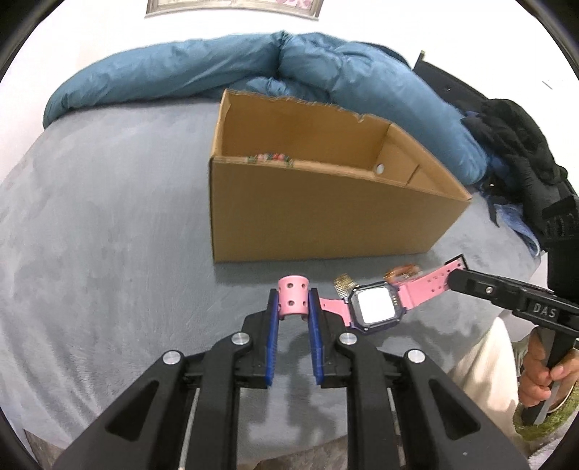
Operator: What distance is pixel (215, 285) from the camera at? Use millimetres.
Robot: around 193 mm
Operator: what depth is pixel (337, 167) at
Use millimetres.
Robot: around 387 mm
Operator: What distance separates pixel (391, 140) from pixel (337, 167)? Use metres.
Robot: around 0.118 m
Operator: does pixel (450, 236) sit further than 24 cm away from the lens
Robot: yes
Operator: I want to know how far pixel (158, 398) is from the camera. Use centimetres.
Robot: around 4.6 cm
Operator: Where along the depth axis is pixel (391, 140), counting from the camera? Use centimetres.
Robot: around 34.2 cm
